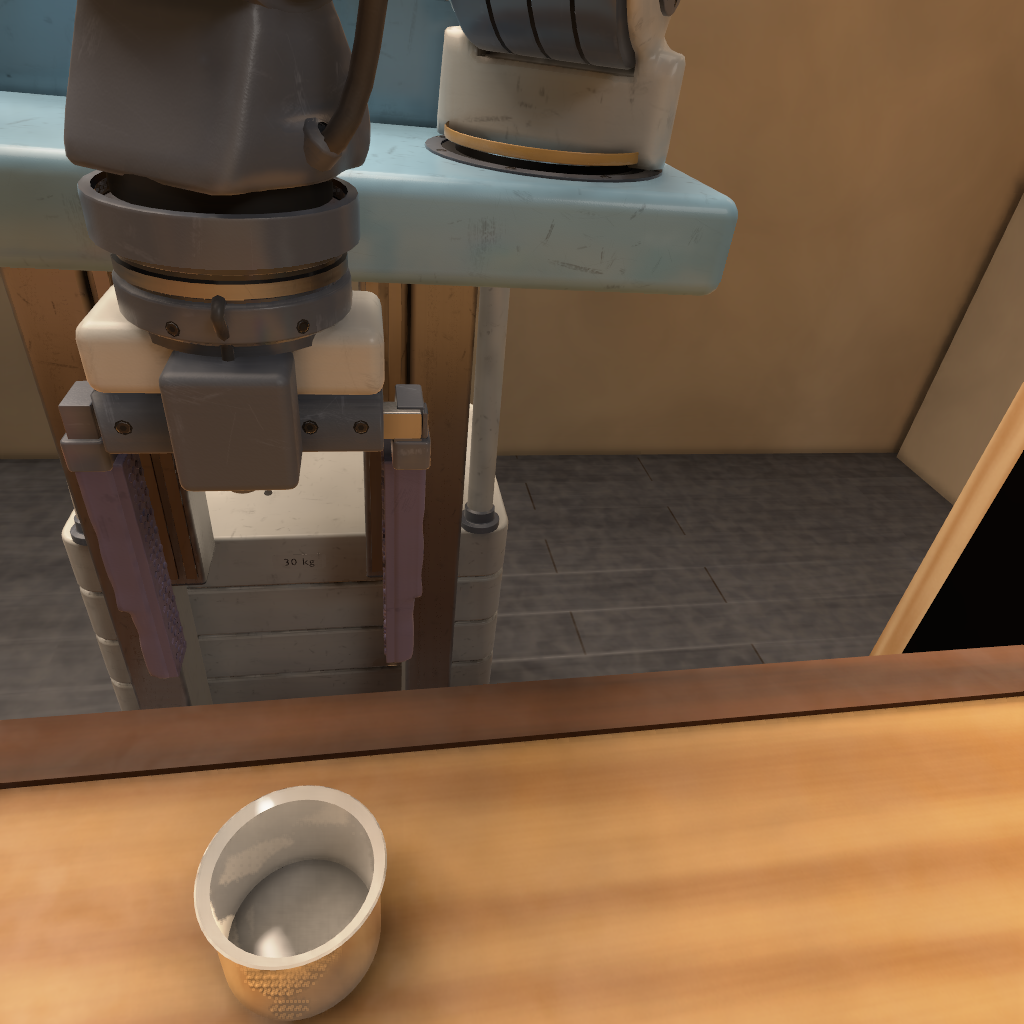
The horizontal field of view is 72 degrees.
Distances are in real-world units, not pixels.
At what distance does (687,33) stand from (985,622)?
144.2 centimetres

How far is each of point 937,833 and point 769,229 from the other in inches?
75.03

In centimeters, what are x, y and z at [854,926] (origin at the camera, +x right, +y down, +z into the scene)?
(16.6, 20.1, 33.9)

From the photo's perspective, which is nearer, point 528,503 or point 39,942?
point 39,942

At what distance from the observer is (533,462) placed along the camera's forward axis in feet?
7.28

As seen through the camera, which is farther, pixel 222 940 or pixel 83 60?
pixel 222 940

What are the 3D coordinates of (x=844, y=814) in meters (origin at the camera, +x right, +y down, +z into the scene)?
(0.185, 0.168, 0.389)

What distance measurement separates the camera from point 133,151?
16.1 cm

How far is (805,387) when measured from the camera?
7.507 ft

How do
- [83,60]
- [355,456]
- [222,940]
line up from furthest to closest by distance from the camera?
[355,456] → [222,940] → [83,60]

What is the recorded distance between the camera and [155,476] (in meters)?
0.63

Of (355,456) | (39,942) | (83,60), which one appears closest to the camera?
(83,60)

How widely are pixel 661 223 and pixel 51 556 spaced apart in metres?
1.77

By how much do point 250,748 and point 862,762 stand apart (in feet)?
1.16

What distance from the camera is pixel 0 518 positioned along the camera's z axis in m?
1.75

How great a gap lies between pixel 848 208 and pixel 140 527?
219.9cm

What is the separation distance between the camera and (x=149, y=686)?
2.547 ft

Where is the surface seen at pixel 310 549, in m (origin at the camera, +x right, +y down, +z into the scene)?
(-0.242, 0.045, 0.841)

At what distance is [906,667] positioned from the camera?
481 mm

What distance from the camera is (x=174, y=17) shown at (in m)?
0.15

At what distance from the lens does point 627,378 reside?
2.15 meters

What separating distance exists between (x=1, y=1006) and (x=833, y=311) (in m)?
2.35
